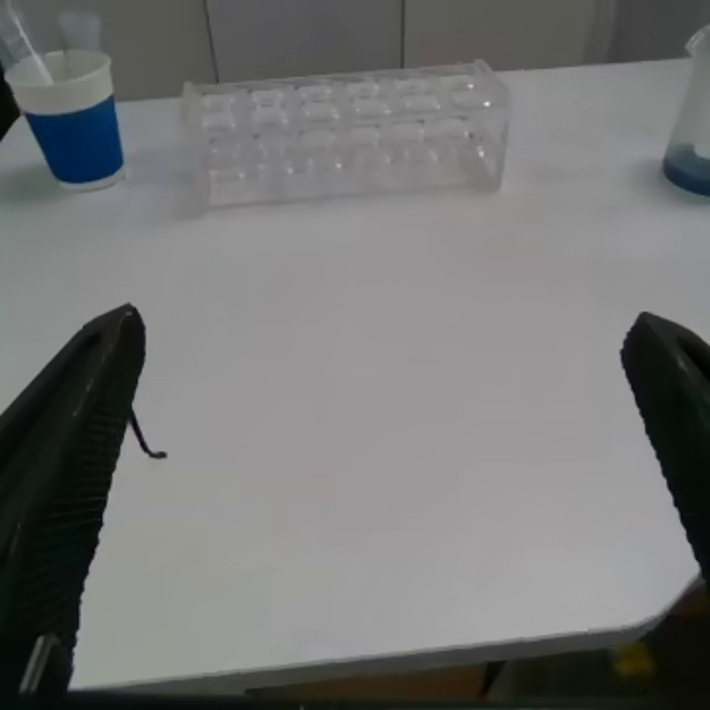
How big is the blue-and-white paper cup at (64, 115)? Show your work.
Real span ≈ 10.5 cm
Endpoints: (55, 51), (75, 188)
Span in pixels = √((75 - 55)² + (188 - 51)²) = 138 px
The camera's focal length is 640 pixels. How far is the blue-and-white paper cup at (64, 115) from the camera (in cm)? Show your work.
Distance = focal length · real span / span in pixels = 640 · 10.5 / 138 = 48.7 cm
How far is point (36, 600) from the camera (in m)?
0.07
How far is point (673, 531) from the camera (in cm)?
28.1
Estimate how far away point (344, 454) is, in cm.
32.0
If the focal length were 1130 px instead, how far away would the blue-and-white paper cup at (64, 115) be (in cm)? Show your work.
Distance = focal length · real span / span in pixels = 1130 · 10.5 / 138 = 86.0 cm
